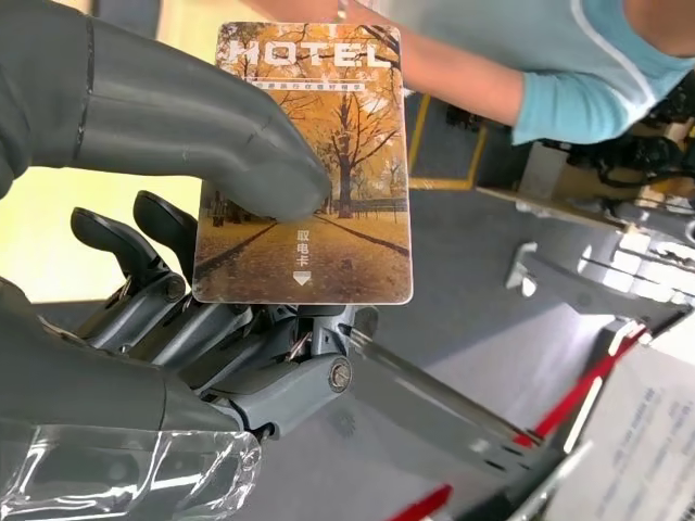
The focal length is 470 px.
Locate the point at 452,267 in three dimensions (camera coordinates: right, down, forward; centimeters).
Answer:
(59.8, 4.1, 275.6)

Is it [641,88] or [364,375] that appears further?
[364,375]

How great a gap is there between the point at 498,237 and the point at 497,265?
0.829ft

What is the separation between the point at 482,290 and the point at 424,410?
1949mm

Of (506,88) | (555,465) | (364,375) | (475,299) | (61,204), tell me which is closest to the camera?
(61,204)

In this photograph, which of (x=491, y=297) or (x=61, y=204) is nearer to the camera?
(x=61, y=204)

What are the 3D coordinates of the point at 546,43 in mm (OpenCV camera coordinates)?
(286, -313, 698)

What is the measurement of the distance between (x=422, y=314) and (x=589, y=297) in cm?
131.3

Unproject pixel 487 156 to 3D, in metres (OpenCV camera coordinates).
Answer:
(0.721, -0.540, 2.503)

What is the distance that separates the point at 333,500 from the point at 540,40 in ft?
8.39

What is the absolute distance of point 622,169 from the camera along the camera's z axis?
1871 mm

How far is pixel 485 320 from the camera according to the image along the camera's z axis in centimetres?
340.8

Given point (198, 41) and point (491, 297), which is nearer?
point (198, 41)

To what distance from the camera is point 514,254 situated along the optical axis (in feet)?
11.03

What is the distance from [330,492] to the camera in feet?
8.33

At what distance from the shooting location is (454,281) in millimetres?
2832

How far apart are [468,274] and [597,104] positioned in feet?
7.63

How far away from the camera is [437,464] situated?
3.987ft

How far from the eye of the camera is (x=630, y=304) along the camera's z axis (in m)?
3.07

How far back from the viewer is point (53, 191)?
374mm

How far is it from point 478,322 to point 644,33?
2.81 meters

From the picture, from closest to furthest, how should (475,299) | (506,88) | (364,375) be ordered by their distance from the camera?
1. (506,88)
2. (364,375)
3. (475,299)

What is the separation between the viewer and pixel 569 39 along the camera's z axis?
2.235 feet
